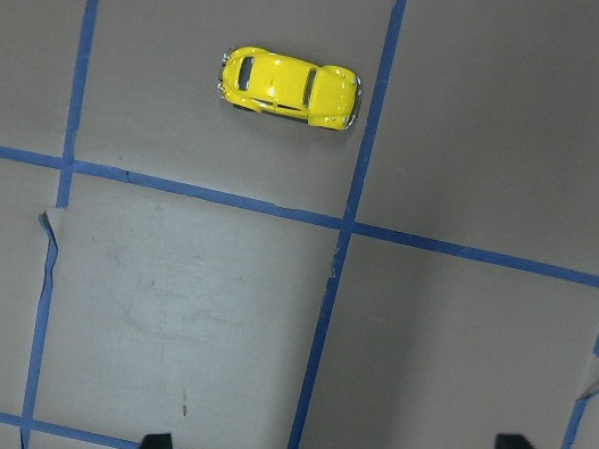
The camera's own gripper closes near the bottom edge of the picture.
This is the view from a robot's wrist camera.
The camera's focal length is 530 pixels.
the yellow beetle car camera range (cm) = 40.3
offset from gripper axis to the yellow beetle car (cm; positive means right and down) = (-3.5, -16.7)
